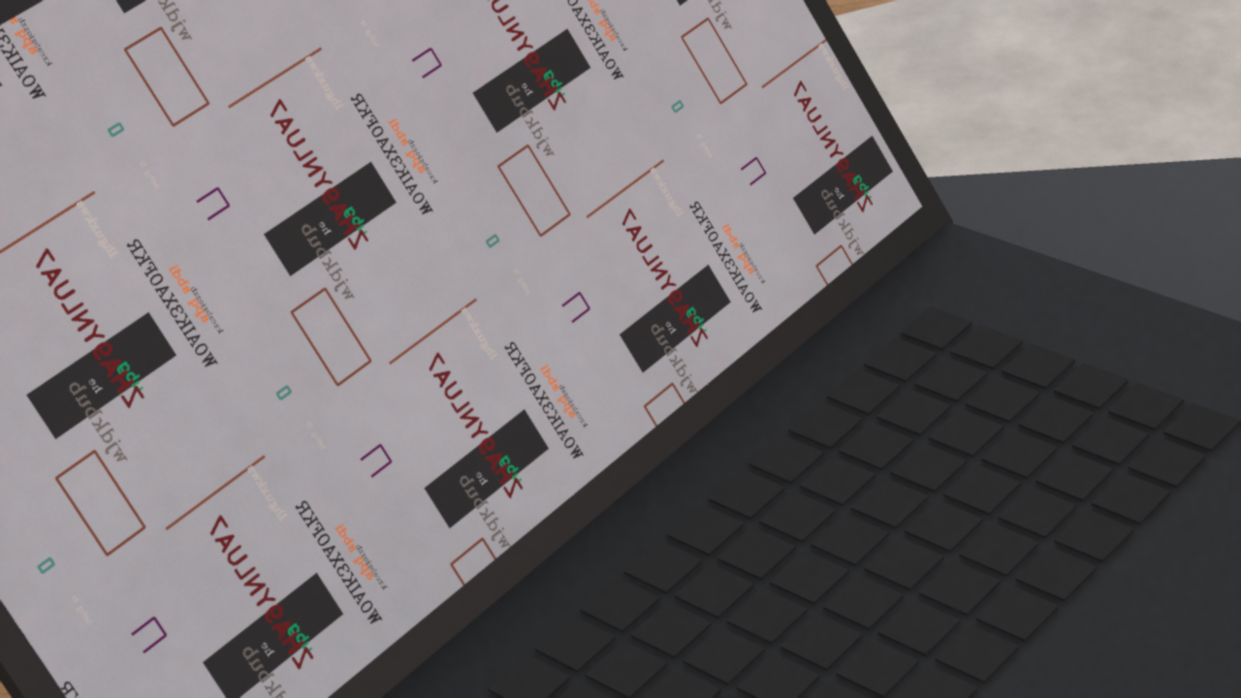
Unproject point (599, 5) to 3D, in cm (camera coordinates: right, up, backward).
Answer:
(-0.6, 10.5, -80.9)

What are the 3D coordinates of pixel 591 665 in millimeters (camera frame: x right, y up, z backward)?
(-8, -87, -727)

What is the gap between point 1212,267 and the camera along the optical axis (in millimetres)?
856

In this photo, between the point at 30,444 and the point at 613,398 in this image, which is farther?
the point at 613,398

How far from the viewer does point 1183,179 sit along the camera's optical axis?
0.899 m

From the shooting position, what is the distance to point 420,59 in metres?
0.769

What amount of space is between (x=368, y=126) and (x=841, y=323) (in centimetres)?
17.3

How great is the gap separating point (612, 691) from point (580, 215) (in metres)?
0.153

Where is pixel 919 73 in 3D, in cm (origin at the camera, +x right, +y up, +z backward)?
(18.7, 17.2, -165.1)

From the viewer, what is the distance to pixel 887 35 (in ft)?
5.557

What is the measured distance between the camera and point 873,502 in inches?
30.10

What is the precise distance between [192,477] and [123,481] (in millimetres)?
20

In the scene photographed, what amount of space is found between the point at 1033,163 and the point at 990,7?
18.9 cm

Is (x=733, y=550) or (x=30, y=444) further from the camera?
(x=733, y=550)

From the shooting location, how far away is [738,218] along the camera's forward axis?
82.6cm

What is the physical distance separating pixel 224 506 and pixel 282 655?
0.142 feet

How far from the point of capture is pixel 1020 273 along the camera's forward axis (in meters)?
0.847

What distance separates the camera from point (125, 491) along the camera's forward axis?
0.695 metres

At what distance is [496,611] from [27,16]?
0.209 metres

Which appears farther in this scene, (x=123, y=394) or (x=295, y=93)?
(x=295, y=93)

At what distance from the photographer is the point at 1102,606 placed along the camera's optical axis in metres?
0.718
